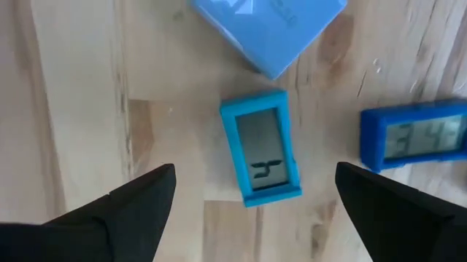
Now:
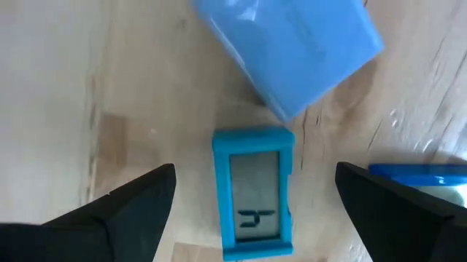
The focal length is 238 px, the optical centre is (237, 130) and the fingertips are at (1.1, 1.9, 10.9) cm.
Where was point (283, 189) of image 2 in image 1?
[286, 140]
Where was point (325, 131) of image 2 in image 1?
[316, 86]
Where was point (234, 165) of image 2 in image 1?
[240, 124]
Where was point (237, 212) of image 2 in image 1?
[250, 166]
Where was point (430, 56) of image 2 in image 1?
[403, 2]
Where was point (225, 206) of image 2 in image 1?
[238, 161]
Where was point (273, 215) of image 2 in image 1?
[281, 164]
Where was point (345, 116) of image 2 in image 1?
[331, 70]
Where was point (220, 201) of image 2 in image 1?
[234, 158]
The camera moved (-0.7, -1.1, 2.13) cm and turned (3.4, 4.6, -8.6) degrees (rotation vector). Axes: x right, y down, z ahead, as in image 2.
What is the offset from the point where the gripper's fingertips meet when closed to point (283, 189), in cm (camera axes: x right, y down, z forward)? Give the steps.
In image 1: (286, 140)
Lens distortion: small
With the camera's turn undone = (286, 140) rotated by (-3.4, -4.6, 8.6) degrees = (264, 160)
Disparity in y = 160 - 189 = -29 px
Pixels from centre = 160 - 130 = 30 px
Depth = (focal length * move down - pixels from centre * move ahead) / disparity = (238 * (-1.1) - 30 * 2.13) / (-29) = (-261.8 - 63.9) / (-29) = -325.7 / (-29) = 11.2 cm
Right of the camera = (x - centre x) * depth / focal length = (283 - 237) * 11.2 / 238 = 2.2 cm
Down from the camera = (y - centre y) * depth / focal length = (189 - 130) * 11.2 / 238 = 2.8 cm
Offset = (right, down, depth) - fingertips = (2.2, 2.8, 11.2) - (1.1, 1.9, 10.9) = (1.1, 0.9, 0.3) cm
Is that point where the fingertips would close? yes
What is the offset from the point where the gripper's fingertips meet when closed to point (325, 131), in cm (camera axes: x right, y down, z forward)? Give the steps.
In image 1: (316, 86)
Lens distortion: small
With the camera's turn undone = (316, 86) rotated by (-3.4, -4.6, 8.6) degrees = (299, 112)
Disparity in x = 299 - 325 = -26 px
Pixels from centre = 299 - 237 = 62 px
Depth = (focal length * move right - pixels from centre * move ahead) / disparity = (238 * (-0.7) - 62 * 2.13) / (-26) = (-166.6 - 132.06) / (-26) = -298.66 / (-26) = 11.5 cm
Right of the camera = (x - centre x) * depth / focal length = (325 - 237) * 11.5 / 238 = 4.3 cm
Down from the camera = (y - centre y) * depth / focal length = (131 - 130) * 11.5 / 238 = 0.0 cm
Offset = (right, down, depth) - fingertips = (4.3, 0.0, 11.5) - (1.1, 1.9, 10.9) = (3.2, -1.9, 0.6) cm
Is that point where the fingertips would close? maybe
